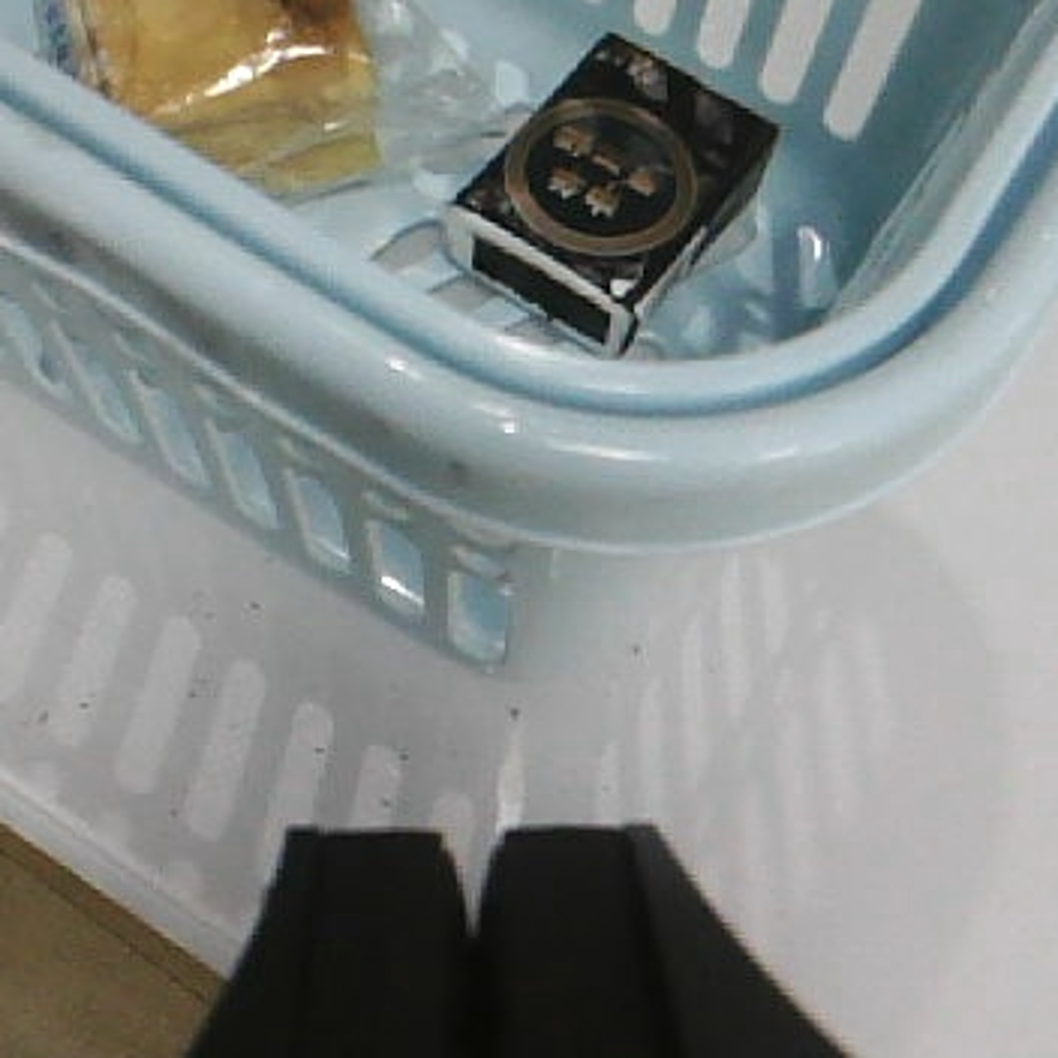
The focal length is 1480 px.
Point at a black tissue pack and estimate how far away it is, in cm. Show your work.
Location: (611, 187)
Endpoints: (519, 299), (699, 81)
Span in the image = √((699 - 519)² + (299 - 81)²) = 283 px
Physical span ≈ 7.4 cm
Depth = focal length · physical span / span in the image = 1480 · 7.4 / 283 = 38.7 cm
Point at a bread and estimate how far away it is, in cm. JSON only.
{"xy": [223, 1], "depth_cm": 35.3}
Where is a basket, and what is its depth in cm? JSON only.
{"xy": [695, 443], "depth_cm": 16.3}
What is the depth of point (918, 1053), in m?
0.32
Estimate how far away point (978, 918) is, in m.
0.33
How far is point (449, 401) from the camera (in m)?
0.16
